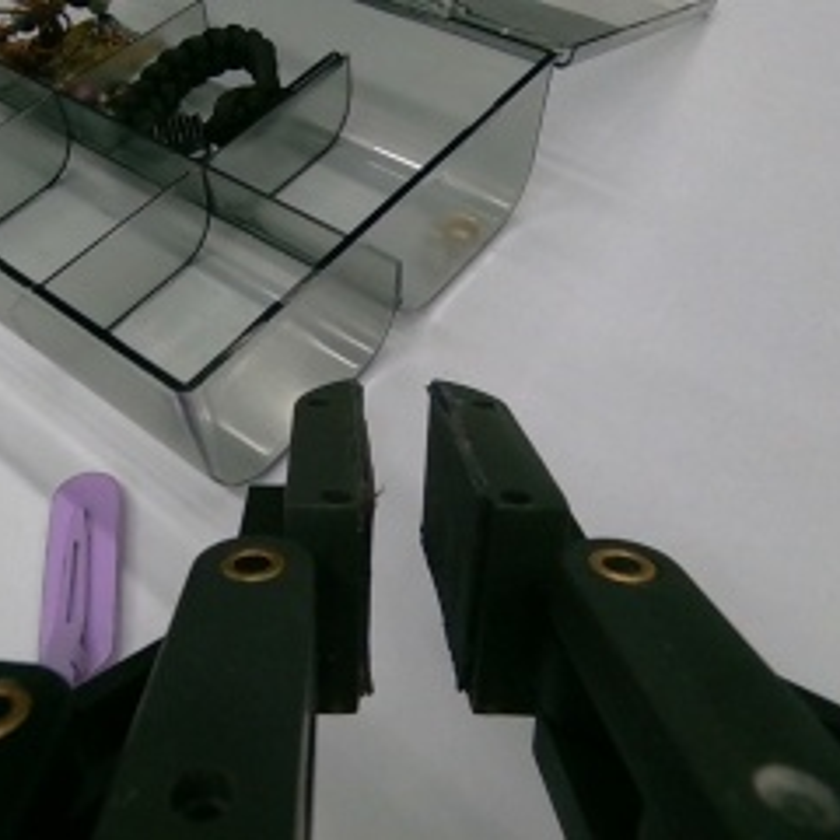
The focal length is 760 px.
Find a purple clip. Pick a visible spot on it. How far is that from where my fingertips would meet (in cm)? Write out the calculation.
Where the fingertips would meet: pixel (391, 463), depth ~ 11.2 cm
Purple clip: pixel (78, 572), depth ~ 15.3 cm
Forward = object depth - fingertip depth = 15.3 - 11.2 = 4.1 cm
Right of the fingertips ~ -6.0 cm
Down from the fingertips ~ 2.4 cm
Total distance = sqrt(forward**2 + right**2 + down**2) = sqrt(4.1**2 + (-6.0)**2 + 2.4**2) = 7.7 cm
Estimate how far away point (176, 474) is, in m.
0.171
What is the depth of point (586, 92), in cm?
24.1
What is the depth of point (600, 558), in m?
0.071
